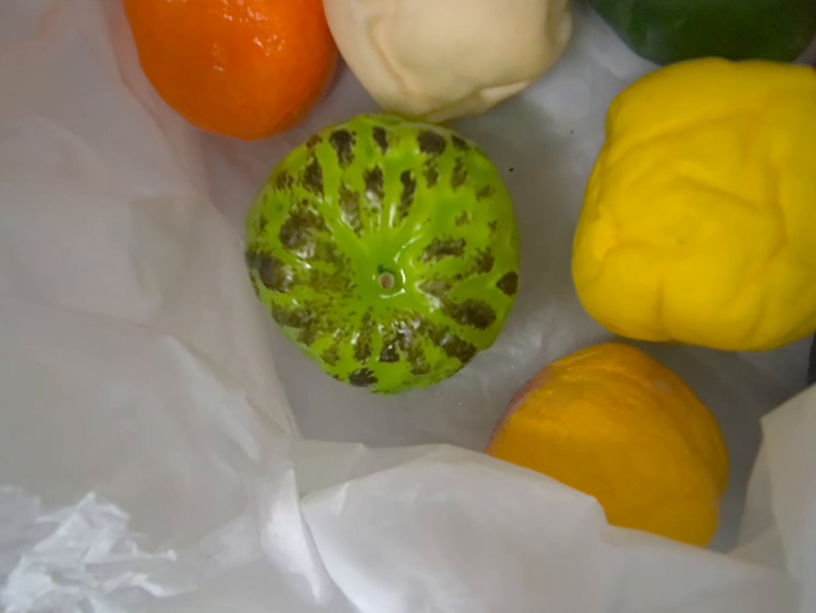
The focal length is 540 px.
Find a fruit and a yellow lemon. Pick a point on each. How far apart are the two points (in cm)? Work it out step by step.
Fruit: pixel (380, 253), depth ≈ 13.9 cm
Yellow lemon: pixel (605, 423), depth ≈ 13.7 cm
Difference across the image ≈ 7.0 cm
Depth difference = 13.9 − 13.7 = 0.2 cm
Total distance = √(difference across the image² + depth difference²) = √(7.0² + 0.2²) = 7.0 cm
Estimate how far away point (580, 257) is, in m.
0.140
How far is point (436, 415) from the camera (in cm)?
19.4
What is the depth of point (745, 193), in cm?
11.4
